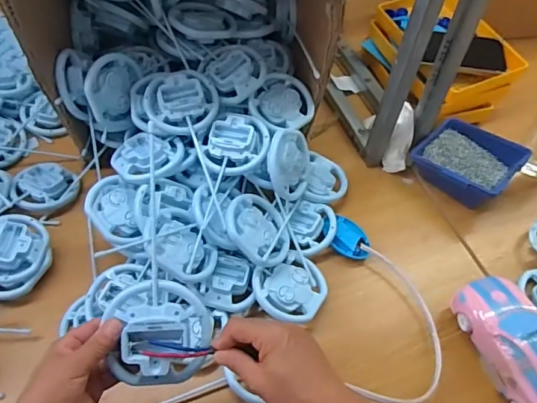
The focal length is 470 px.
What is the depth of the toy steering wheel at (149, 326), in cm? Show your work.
Edge pixels: (102, 317), (214, 318)
Physical size ≈ 10.6 cm
Size in the image = √((214 − 102)² + (318 − 317)²) = 112 px
Distance from the camera = focal length × physical size ÷ size in the image = 470 × 10.6 ÷ 112 = 44.5 cm
